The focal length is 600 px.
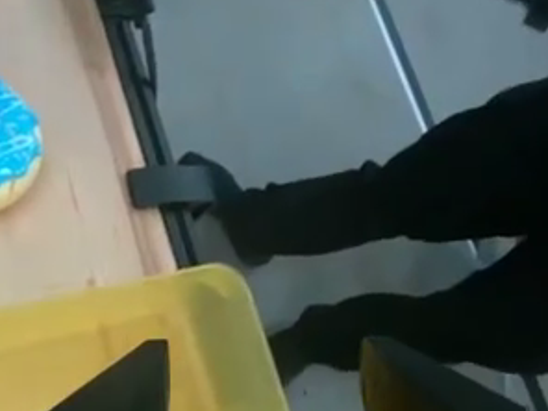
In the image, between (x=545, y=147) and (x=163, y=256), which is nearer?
(x=163, y=256)

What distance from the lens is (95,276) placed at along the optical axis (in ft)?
1.114

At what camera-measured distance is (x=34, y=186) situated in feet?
1.117

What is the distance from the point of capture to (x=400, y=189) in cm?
94.3

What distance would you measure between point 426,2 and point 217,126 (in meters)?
1.216

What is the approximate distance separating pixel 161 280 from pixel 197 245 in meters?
0.084

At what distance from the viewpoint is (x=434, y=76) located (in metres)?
2.224

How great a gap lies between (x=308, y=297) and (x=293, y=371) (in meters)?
0.223

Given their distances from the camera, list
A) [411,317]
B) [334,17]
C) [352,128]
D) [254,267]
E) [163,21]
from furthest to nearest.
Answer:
[334,17], [352,128], [163,21], [254,267], [411,317]

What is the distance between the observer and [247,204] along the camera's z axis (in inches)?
51.65

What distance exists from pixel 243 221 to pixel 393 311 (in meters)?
0.423

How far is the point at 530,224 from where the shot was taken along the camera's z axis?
816 mm

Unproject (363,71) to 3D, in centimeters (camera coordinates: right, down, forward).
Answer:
(28.4, -43.0, 202.2)

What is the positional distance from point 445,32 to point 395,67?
15.32 inches

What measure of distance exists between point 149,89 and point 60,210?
0.115 meters

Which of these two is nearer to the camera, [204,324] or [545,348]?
[204,324]

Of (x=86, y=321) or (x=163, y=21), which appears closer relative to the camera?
(x=86, y=321)

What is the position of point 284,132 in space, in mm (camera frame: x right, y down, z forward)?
(24, -201, 1714)

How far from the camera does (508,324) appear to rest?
82.0cm

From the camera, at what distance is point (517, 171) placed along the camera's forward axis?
2.588 ft

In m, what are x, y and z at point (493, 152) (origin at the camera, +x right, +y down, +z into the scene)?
(0.282, -0.066, 0.813)

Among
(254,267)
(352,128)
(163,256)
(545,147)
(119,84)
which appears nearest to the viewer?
(163,256)

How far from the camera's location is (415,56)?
87.08 inches
